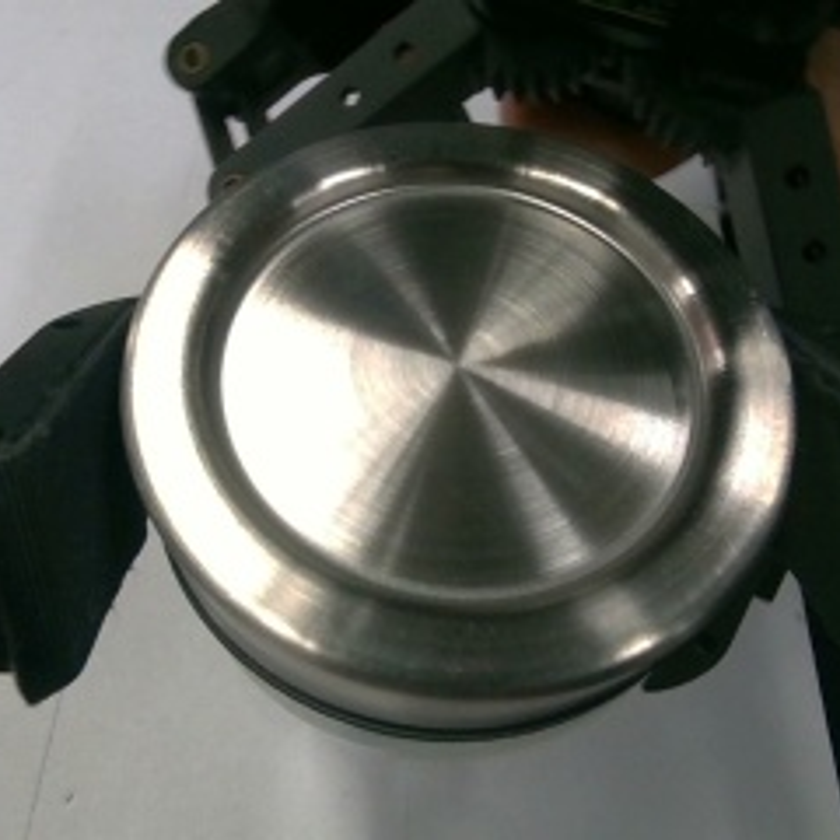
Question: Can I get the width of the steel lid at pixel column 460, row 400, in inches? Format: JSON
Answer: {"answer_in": 2.7}

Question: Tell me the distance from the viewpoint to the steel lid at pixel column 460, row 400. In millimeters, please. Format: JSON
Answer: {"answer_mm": 81}

